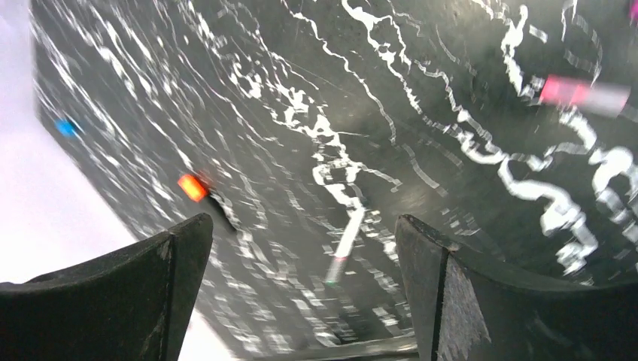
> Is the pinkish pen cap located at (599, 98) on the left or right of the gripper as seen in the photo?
right
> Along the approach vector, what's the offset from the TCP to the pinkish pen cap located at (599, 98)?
about 69 mm
